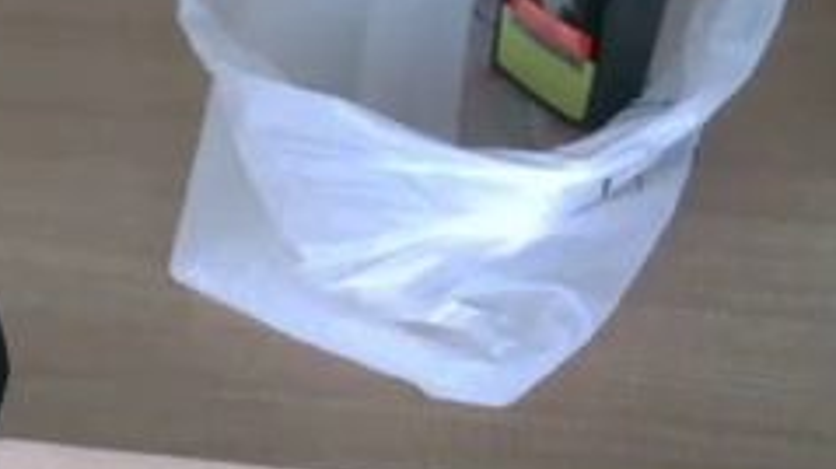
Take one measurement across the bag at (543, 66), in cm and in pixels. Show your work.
Physical span ≈ 18.0 cm
Edge pixels: (203, 63), (752, 69)
Apparent span = √((752 - 203)² + (69 - 63)²) = 549 px
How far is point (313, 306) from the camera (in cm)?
37.5
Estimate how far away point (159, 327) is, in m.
0.424
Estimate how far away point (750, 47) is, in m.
0.385
